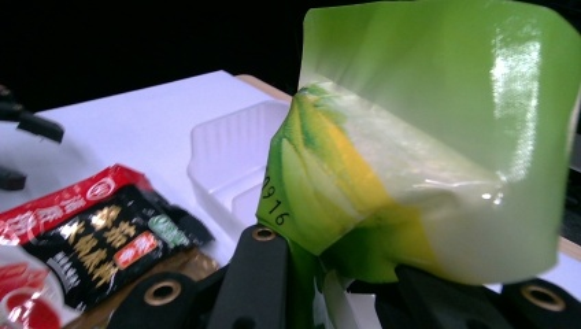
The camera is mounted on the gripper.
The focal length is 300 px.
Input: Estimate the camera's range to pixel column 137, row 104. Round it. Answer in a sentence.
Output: Pixel column 137, row 104 has a depth from the camera of 20 in.
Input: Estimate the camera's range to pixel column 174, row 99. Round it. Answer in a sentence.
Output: Pixel column 174, row 99 has a depth from the camera of 21 in.
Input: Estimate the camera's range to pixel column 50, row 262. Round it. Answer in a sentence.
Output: Pixel column 50, row 262 has a depth from the camera of 10 in.
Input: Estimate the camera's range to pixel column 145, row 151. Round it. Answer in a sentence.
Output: Pixel column 145, row 151 has a depth from the camera of 16 in.
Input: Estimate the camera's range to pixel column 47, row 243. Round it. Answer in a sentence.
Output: Pixel column 47, row 243 has a depth from the camera of 10 in.
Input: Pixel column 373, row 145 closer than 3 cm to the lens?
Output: no
